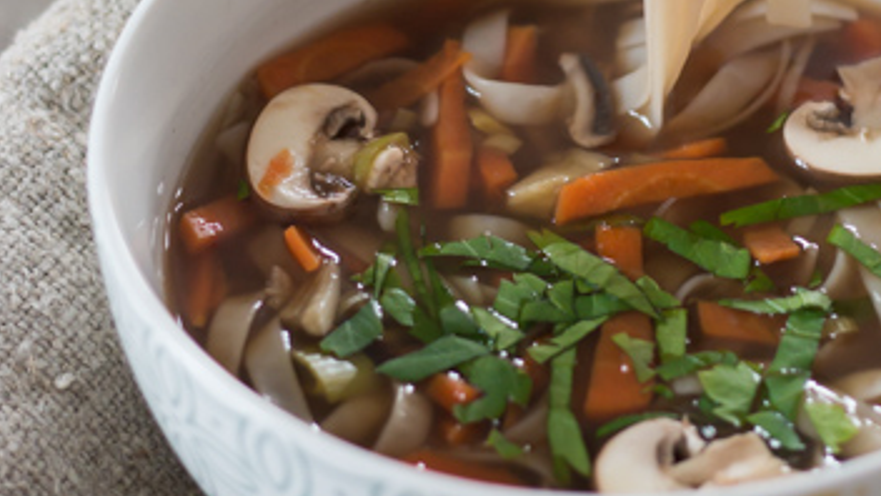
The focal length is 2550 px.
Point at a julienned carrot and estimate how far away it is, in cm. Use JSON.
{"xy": [656, 184], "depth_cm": 41.9}
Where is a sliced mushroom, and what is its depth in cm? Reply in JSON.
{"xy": [679, 459], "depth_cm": 37.1}
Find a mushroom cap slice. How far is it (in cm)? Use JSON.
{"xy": [872, 131], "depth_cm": 42.9}
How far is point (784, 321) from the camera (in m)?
0.397
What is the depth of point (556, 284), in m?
0.400
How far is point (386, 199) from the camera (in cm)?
41.7
